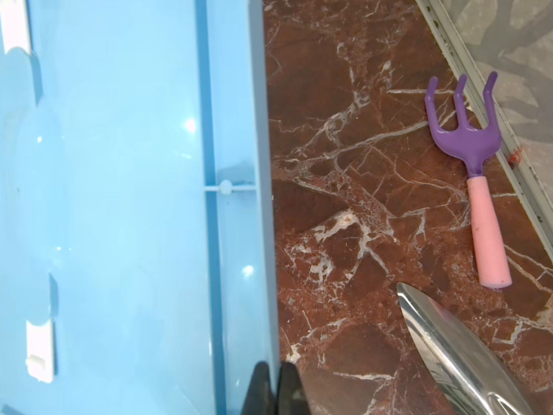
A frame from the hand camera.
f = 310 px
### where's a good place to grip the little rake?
around its pink handle

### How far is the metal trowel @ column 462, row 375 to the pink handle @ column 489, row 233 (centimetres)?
approx. 12.8 cm

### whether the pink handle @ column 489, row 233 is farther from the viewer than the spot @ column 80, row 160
yes

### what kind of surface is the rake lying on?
reddish-brown marble-look stone with pale veins

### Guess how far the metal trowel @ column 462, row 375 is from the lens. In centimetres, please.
approx. 29.8 cm

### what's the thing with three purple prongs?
a small toy-like hand rake

